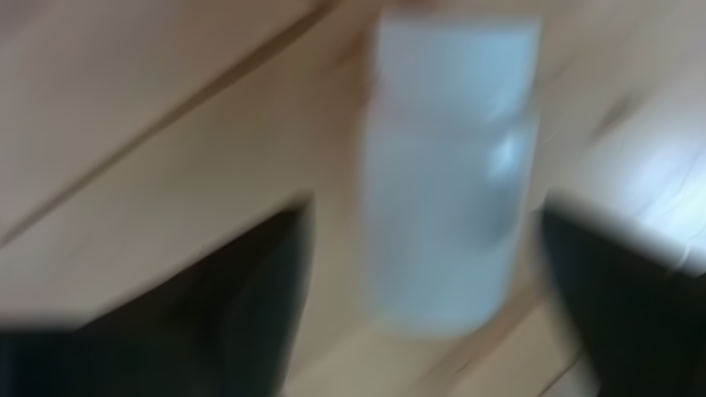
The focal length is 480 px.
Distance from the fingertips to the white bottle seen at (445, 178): 0.6 inches.
